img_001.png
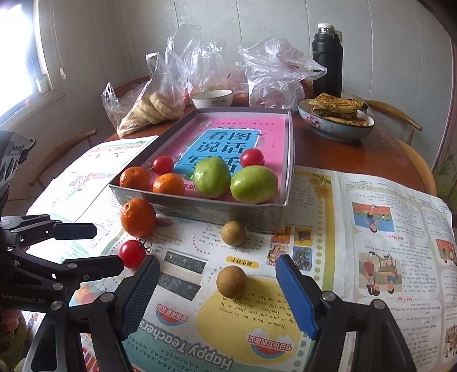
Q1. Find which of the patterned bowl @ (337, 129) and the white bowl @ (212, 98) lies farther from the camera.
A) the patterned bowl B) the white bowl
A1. B

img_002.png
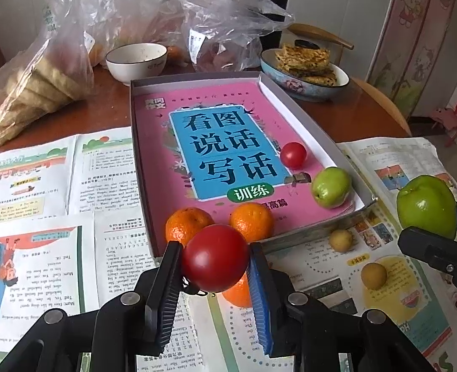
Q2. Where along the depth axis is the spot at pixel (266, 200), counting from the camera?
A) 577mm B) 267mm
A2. B

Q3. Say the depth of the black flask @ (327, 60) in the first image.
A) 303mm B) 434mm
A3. B

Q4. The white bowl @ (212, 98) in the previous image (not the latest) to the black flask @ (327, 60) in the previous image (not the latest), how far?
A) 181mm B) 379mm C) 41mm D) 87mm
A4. B

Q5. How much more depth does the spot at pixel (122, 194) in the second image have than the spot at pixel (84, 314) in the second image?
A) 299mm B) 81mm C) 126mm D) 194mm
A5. D

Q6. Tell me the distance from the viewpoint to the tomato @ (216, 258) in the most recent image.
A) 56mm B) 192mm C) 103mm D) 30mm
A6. C

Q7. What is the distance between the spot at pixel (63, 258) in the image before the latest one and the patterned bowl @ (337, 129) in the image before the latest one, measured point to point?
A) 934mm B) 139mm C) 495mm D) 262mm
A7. C

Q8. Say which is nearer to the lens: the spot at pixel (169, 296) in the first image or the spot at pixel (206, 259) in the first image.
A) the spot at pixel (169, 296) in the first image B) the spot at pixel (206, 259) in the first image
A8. A

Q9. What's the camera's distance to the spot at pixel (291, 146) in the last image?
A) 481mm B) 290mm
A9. B

